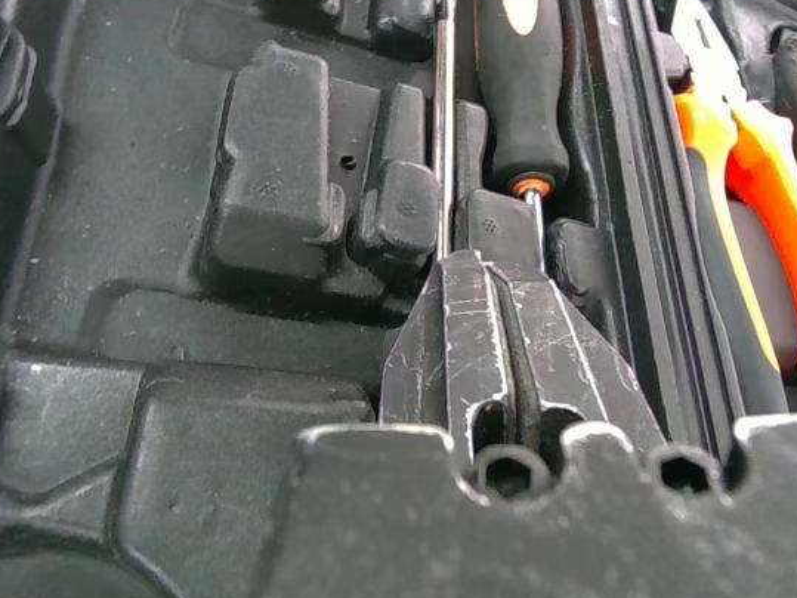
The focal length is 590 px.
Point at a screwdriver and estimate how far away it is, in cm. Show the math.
Location: (519, 58)
Edges: (487, 104), (557, 101)
Size in pixels = sqrt((557 - 487)^2 + (104 - 101)^2) = 70 px
Actual size ≈ 1.8 cm
Distance from the camera = focal length * actual size / size in pixels = 590 * 1.8 / 70 = 15.2 cm
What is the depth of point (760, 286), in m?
0.151
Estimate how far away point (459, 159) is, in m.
0.139
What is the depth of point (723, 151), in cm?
16.3
